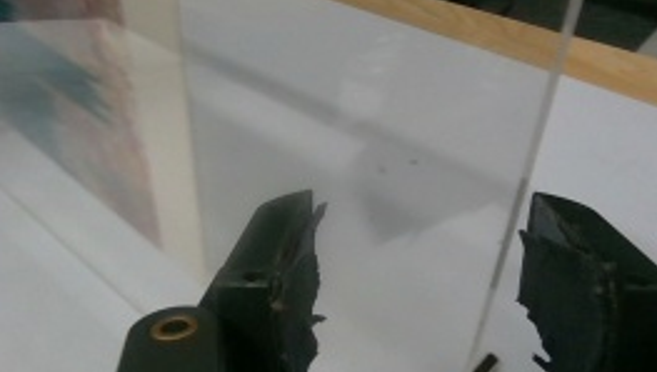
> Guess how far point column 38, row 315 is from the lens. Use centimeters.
23.5 centimeters
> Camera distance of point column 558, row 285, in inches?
3.3 inches
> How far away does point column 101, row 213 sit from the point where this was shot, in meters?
0.277 meters
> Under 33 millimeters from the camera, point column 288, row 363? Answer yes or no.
no
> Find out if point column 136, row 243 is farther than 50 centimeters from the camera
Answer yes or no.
no
